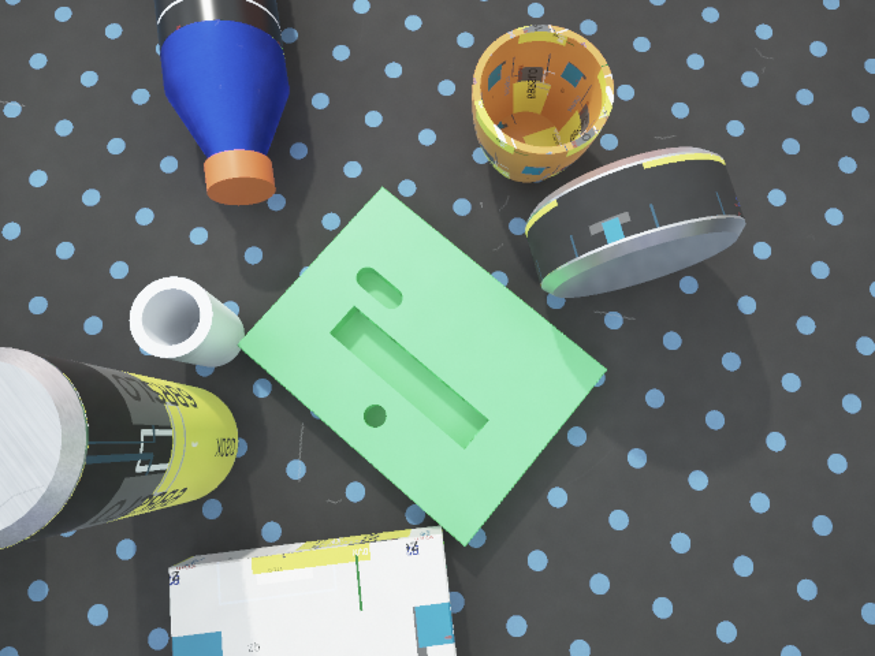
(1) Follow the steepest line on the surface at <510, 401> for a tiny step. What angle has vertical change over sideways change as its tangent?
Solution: About 0 deg.
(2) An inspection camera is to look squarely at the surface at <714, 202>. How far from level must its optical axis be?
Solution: About 65 deg.
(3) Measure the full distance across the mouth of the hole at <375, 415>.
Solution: About 1 centimetre.
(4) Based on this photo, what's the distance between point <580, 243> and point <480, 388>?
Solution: About 8 centimetres.
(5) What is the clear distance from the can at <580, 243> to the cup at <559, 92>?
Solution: About 2 centimetres.
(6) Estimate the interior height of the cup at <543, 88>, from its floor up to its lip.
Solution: About 5 centimetres.
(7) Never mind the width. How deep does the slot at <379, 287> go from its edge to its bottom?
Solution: About 1 centimetre.
